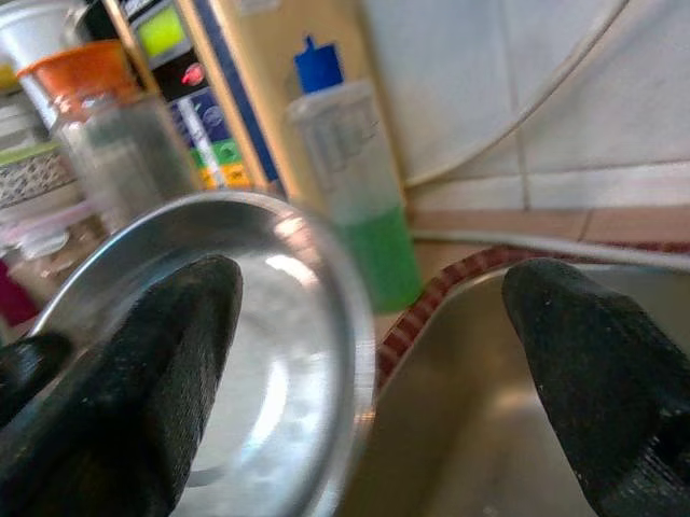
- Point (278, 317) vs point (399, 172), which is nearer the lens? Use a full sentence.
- Comparing point (278, 317) with point (399, 172), the nearer to the camera is point (278, 317).
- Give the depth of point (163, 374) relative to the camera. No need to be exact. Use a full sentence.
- Relative to the camera, point (163, 374) sits at a depth of 0.06 meters.
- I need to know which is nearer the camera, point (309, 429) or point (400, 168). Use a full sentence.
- Of point (309, 429) and point (400, 168), the shallower in depth is point (309, 429).
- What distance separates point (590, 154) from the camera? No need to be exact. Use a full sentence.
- Seen from the camera, point (590, 154) lies at a depth of 0.36 meters.
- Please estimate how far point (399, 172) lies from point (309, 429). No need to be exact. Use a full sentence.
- Point (399, 172) and point (309, 429) sit about 0.36 meters from each other.
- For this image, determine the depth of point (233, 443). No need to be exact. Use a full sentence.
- Measured from the camera, point (233, 443) is 0.17 meters away.
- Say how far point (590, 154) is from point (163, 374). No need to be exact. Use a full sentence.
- The real-world distance between point (590, 154) and point (163, 374) is approximately 0.40 meters.
